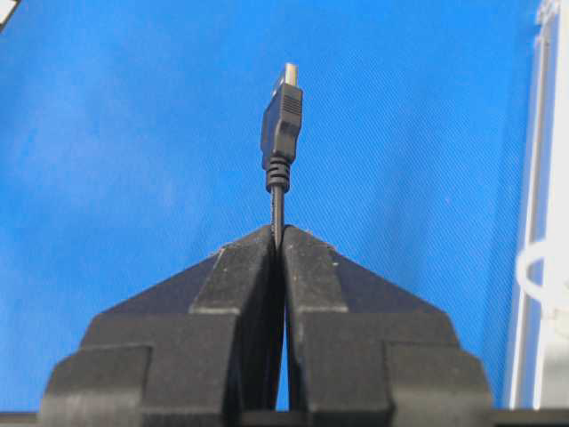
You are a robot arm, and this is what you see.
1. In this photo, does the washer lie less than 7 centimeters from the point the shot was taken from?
I can't tell, because I don't see any washer.
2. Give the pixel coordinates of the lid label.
There isn't a lid label in this view.
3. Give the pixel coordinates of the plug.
(x=282, y=115)
